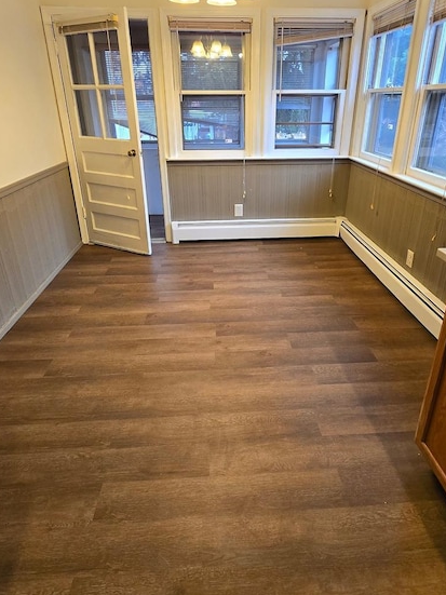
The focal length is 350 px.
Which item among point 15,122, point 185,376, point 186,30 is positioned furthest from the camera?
point 186,30

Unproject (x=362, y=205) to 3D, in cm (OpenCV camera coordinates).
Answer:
(130, -88, 318)

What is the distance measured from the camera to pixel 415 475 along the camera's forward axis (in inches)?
59.2

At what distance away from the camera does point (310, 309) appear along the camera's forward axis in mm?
2493

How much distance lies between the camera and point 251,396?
6.09 feet

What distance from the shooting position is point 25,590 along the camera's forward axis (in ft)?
4.03

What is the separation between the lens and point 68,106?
2956 mm

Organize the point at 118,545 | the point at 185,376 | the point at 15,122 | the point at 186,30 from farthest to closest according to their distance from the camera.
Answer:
the point at 186,30
the point at 15,122
the point at 185,376
the point at 118,545

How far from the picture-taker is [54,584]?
1.24 m

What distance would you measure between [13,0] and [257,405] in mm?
3121

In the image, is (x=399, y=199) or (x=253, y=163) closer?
(x=399, y=199)

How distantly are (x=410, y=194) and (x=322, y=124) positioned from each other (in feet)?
4.46

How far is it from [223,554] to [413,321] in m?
1.79

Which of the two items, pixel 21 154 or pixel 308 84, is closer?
pixel 21 154

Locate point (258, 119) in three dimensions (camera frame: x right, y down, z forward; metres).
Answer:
(0.34, -1.72, 3.15)

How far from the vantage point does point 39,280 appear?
9.08ft

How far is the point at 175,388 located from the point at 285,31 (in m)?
3.06

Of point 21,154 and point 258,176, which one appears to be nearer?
point 21,154

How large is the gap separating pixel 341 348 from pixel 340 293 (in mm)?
658

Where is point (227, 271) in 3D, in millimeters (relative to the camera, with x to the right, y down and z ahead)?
(40, -256, 3032)

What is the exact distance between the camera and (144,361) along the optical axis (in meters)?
2.10

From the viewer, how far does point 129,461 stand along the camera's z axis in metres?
1.58

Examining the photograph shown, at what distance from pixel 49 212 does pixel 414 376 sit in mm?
2866
